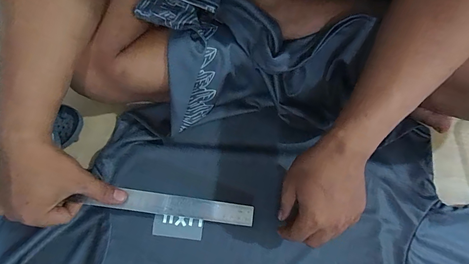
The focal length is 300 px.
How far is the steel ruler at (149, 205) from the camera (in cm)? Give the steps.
Edges: (77, 194), (252, 217)
Actual size ≈ 23.7 cm
Apparent size = √((252 - 77)² + (217 - 194)²) = 177 px
Distance = focal length · actual size / apparent size = 300 · 23.7 / 177 = 40.2 cm
